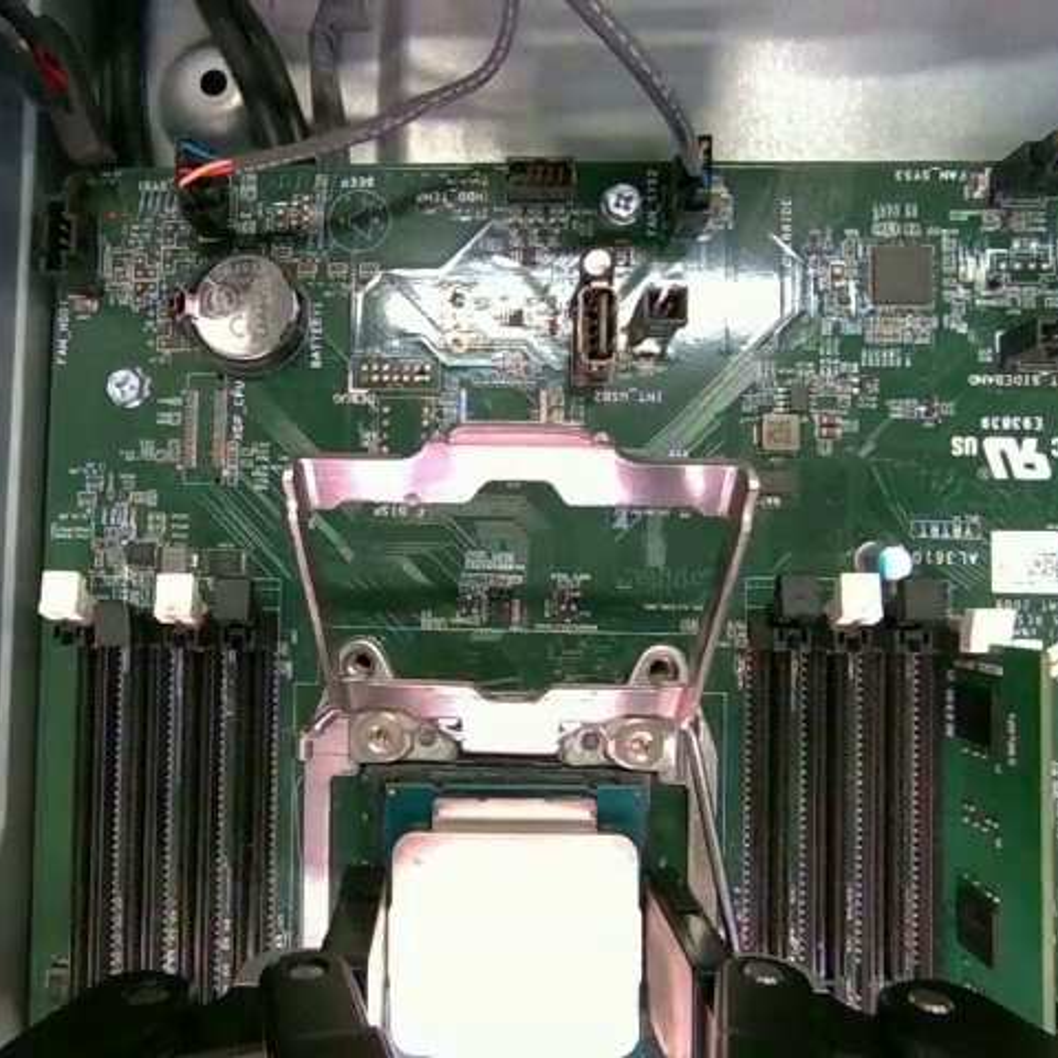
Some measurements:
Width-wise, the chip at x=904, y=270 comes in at 12 mm.
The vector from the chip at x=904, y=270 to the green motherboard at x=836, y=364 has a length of 22 mm.
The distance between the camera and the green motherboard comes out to 163 mm.
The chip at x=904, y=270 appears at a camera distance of 162 mm.
